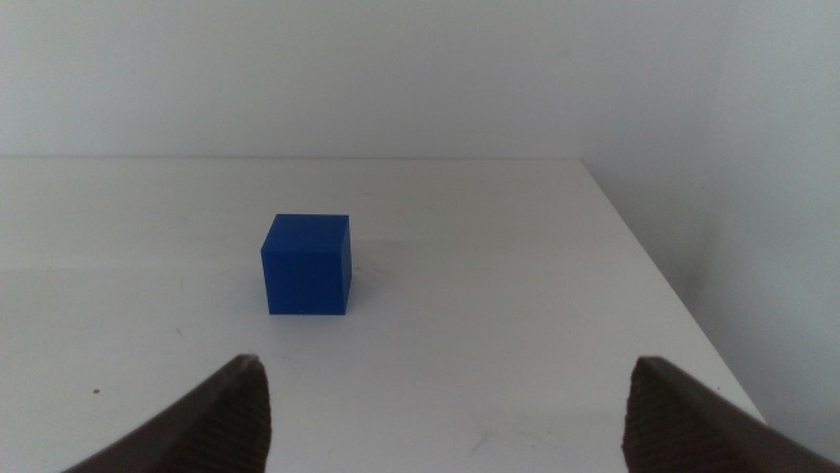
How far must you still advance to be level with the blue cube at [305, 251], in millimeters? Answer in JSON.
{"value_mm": 254}
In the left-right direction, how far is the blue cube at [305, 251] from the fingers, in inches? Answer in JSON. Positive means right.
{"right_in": -3.2}
